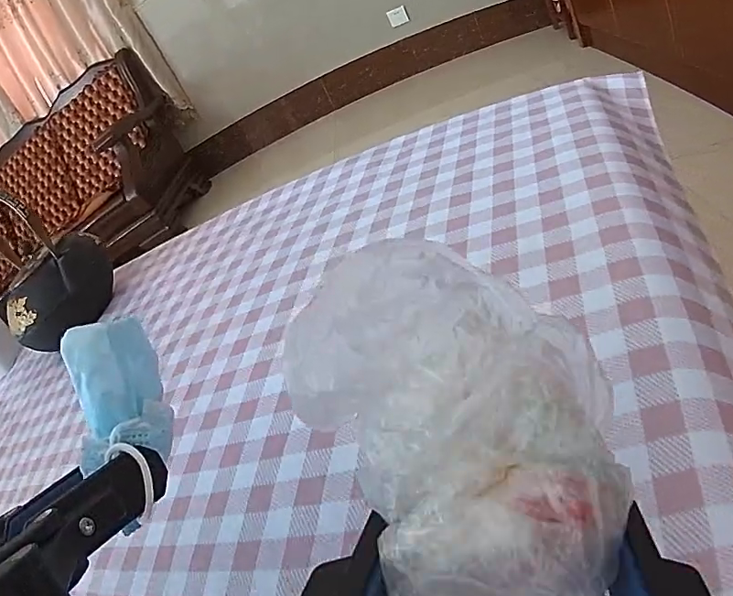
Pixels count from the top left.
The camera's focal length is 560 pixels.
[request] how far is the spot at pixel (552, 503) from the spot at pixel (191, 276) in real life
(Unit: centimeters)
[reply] I get 47.0 cm.
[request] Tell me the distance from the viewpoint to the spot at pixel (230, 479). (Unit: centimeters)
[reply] Somewhere near 26.3 cm.
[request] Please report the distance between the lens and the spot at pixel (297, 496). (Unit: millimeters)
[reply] Depth: 231 mm.
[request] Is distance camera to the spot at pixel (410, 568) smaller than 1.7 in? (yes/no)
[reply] no
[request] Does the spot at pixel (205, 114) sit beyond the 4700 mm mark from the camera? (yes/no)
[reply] no
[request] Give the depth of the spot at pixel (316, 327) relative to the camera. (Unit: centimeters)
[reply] About 11.7 cm.
